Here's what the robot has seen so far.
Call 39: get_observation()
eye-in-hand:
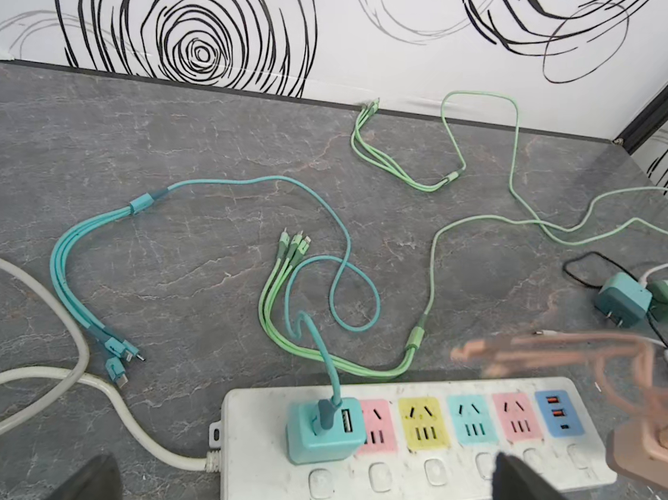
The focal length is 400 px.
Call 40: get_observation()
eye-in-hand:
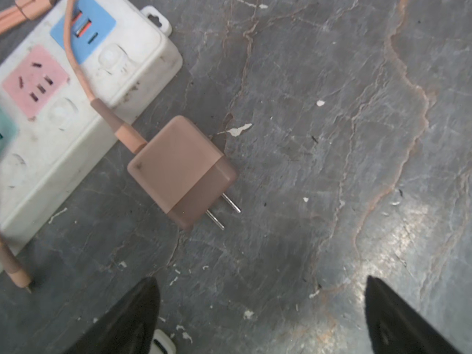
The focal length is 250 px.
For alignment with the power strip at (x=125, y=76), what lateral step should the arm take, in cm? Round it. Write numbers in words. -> Left eight centimetres.
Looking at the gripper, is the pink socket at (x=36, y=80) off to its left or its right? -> Left.
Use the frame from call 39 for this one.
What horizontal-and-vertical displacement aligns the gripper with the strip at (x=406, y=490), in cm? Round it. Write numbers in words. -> Right seven centimetres, down seventeen centimetres.
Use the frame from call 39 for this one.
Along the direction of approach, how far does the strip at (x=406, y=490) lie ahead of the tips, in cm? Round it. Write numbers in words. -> Eleven centimetres.
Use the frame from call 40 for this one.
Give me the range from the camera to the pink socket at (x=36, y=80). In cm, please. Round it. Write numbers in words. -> Fifteen centimetres.
